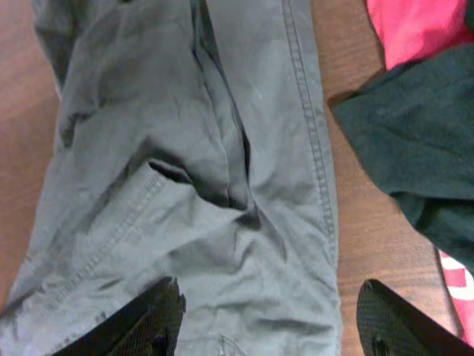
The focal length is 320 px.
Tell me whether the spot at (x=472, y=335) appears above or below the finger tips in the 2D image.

Below.

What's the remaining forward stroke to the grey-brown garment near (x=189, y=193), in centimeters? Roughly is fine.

About 16cm.

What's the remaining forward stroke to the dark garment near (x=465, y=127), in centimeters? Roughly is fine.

About 14cm.

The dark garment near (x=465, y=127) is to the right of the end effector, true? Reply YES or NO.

YES.

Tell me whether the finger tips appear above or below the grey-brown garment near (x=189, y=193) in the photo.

Below.

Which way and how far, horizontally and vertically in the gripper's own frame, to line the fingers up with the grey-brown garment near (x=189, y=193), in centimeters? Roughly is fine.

Left 6cm and down 5cm.

